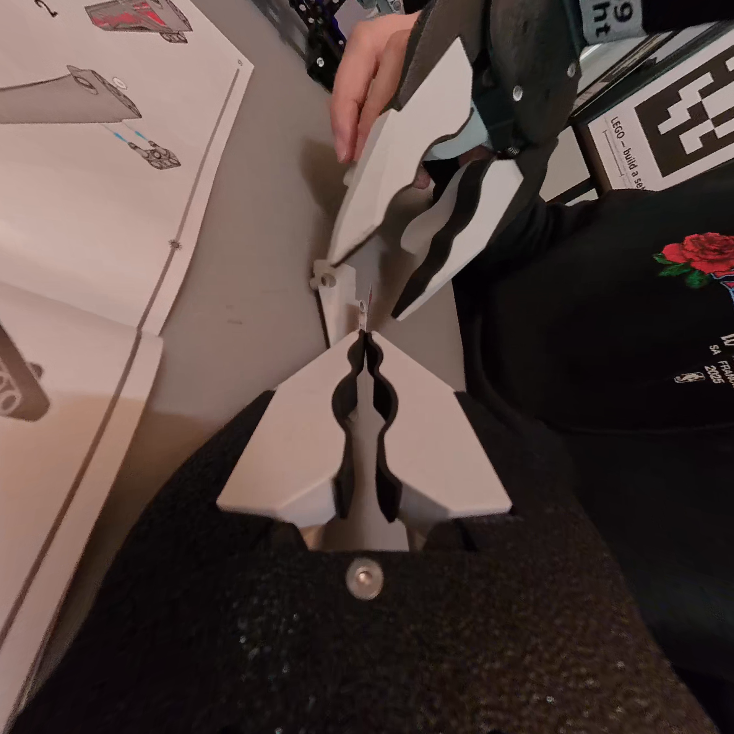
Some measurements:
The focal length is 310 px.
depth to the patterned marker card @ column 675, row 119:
22 in
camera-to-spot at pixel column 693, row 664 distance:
8 in
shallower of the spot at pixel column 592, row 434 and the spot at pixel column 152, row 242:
the spot at pixel column 152, row 242
